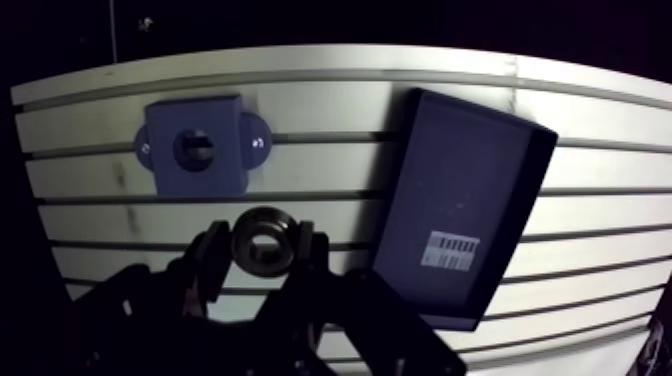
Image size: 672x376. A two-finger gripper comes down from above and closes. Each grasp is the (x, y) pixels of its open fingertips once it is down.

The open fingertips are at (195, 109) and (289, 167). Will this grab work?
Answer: No

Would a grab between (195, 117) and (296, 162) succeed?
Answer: No

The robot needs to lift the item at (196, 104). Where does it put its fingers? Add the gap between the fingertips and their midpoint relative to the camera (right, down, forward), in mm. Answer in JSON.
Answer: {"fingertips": [[234, 86], [249, 192]], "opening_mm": 88, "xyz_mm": [-71, -45, 296]}

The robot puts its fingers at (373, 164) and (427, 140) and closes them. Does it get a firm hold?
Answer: Yes

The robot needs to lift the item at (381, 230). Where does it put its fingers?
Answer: [[378, 172], [409, 179]]

